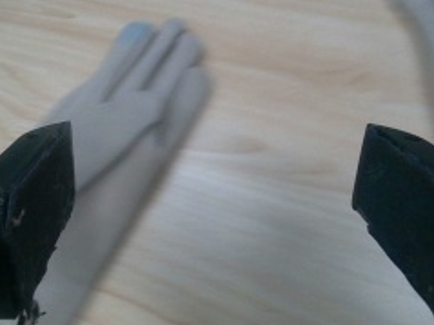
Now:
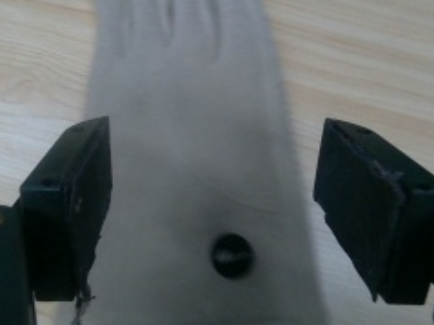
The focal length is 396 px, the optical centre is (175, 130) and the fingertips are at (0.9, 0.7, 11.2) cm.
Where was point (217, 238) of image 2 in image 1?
out of view
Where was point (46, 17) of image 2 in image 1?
[362, 24]
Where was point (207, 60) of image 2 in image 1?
out of view
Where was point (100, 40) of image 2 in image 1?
[431, 39]
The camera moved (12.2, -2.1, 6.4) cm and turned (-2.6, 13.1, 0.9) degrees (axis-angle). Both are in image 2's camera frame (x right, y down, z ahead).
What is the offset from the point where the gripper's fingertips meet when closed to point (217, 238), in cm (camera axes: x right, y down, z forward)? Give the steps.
Same point in image 1: out of view, so can't triangulate
Depth by eye ≈ 13.2 cm
Right of the camera = (x - centre x) · depth / focal length = (217 - 175) · 13.2 / 396 = 1.4 cm
Down from the camera = (y - centre y) · depth / focal length = (238 - 130) · 13.2 / 396 = 3.6 cm
Offset = (right, down, depth) - fingertips = (1.4, 3.6, 13.2) - (0.9, 0.7, 11.2) = (0.5, 2.9, 2.0) cm
Would closing now pinch that exact spot? no
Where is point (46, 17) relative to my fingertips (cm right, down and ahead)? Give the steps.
Same point in image 1: (362, 24)
Lens distortion: small
With the camera's turn undone = (362, 24) rotated by (2.6, -13.1, -0.9) degrees = (260, 11)
Shift in x = 260 - 46 = 214 px
Pixels from centre = 260 - 175 = 85 px
Depth = (focal length · move right - pixels from centre · move ahead) / shift = (396 · 12.2 - 85 · 6.4) / 214 = (4831.2 - 544) / 214 = 4287.2 / 214 = 20.0 cm
Right of the camera = (x - centre x) · depth / focal length = (46 - 175) · 20.0 / 396 = -6.5 cm
Down from the camera = (y - centre y) · depth / focal length = (17 - 130) · 20.0 / 396 = -5.7 cm
Offset = (right, down, depth) - fingertips = (-6.5, -5.7, 20.0) - (0.9, 0.7, 11.2) = (-7.4, -6.4, 8.8) cm
Would closing now pinch that exact spot? no
